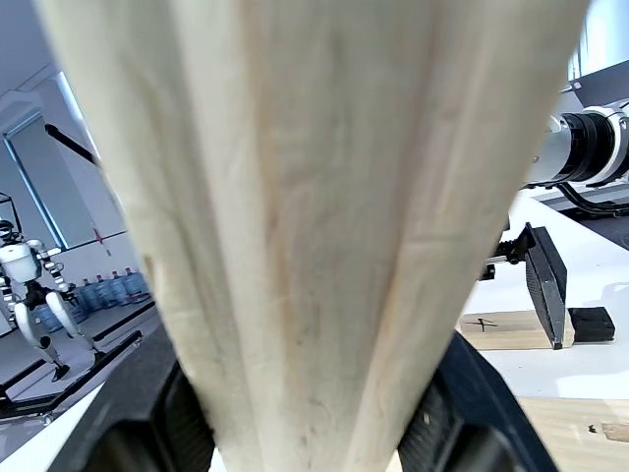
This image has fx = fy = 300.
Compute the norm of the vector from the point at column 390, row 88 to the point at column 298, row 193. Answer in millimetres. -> approximately 16 mm
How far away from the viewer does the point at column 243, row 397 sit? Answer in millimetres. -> approximately 59 mm
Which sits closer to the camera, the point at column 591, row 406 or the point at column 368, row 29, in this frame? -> the point at column 368, row 29
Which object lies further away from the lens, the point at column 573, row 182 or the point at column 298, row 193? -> the point at column 573, row 182
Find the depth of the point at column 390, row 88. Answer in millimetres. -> approximately 33 mm
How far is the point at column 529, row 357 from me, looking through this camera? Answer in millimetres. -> approximately 260 mm
